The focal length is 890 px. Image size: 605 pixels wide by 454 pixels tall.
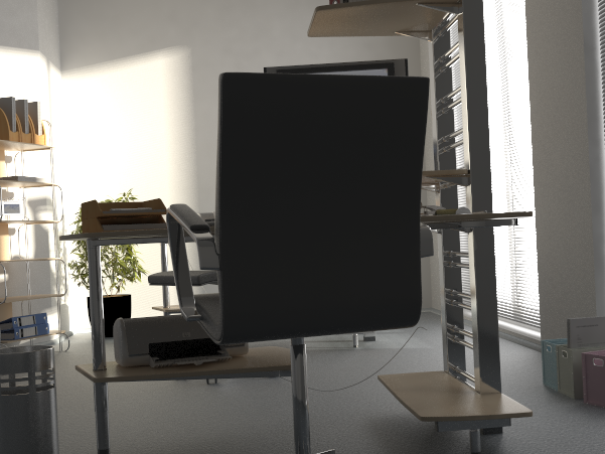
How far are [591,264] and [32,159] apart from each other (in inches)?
163

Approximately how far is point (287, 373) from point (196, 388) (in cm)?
148

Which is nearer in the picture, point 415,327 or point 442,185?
point 442,185

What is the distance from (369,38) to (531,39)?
2980 mm

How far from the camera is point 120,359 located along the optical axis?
3.02 m

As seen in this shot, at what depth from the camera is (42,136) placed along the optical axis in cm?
607

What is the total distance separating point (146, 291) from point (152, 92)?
65.0 inches

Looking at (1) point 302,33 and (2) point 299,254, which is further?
(1) point 302,33

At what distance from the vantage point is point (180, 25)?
297 inches

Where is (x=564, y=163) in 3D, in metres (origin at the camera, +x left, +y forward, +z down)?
(-1.31, 4.40, -0.32)

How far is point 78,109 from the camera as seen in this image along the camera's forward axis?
7.47 m

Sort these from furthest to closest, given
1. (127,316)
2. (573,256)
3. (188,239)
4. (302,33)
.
(302,33) → (127,316) → (573,256) → (188,239)

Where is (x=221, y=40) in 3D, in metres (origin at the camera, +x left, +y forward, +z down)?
(0.67, 7.56, -1.56)

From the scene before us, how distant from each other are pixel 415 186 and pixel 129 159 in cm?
567

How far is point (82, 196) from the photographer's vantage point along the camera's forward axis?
746cm

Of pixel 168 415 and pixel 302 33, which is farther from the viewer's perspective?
pixel 302 33

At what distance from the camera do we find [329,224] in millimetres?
2054

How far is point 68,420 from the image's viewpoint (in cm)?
365

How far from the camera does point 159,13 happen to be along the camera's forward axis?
24.7 feet

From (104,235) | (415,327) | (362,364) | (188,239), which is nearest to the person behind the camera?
(104,235)

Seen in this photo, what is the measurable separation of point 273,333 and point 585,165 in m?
2.56

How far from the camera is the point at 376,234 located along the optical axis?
6.87 feet

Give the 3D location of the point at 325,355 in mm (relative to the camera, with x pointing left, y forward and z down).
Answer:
(-135, 5148, 744)
